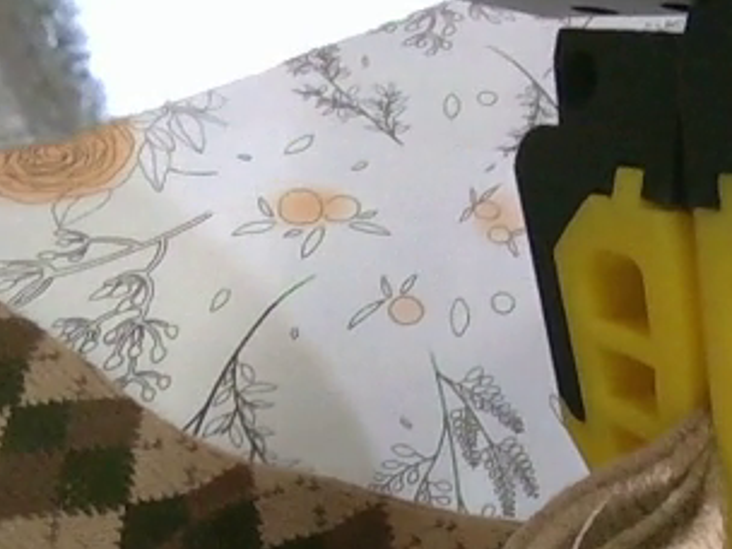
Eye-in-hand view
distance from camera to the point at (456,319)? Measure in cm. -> 21.5 centimetres
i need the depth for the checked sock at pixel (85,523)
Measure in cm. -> 16.7 centimetres
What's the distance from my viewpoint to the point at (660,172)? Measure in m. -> 0.092 metres
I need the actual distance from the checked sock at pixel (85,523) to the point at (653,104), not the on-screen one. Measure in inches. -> 4.9 inches
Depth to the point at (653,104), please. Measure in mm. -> 92 millimetres
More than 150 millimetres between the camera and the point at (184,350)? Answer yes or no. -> Yes
